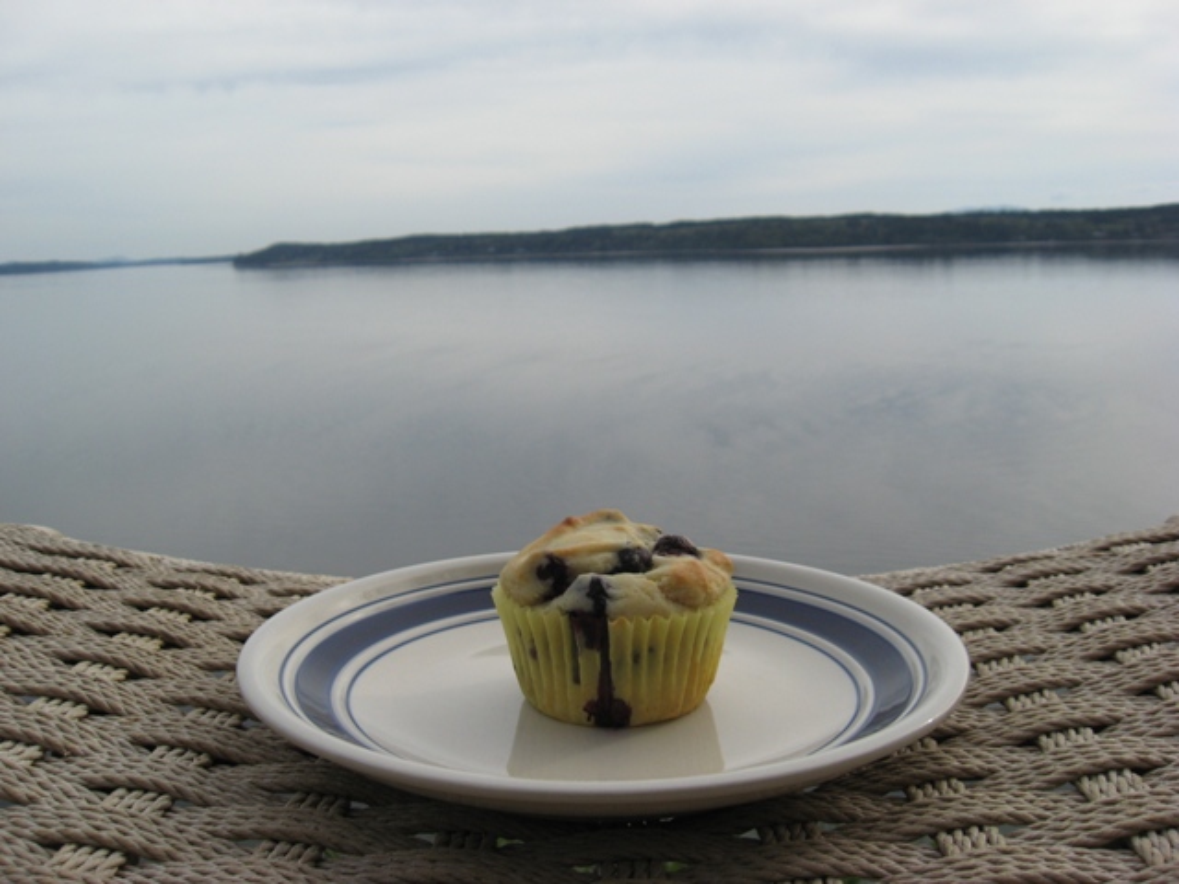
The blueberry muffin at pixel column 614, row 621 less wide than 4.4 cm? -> no
